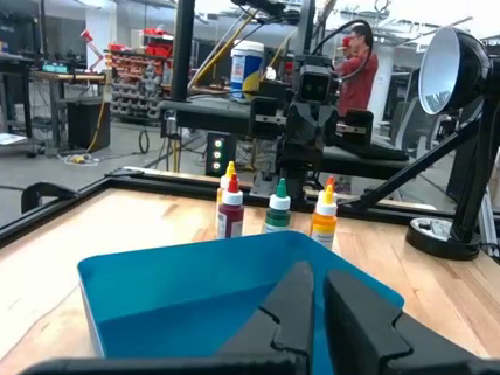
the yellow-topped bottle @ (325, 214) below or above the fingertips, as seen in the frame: Above.
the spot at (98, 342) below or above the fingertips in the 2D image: Below.
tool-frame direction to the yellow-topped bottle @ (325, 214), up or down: Down.
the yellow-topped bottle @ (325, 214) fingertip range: 38.2 cm.
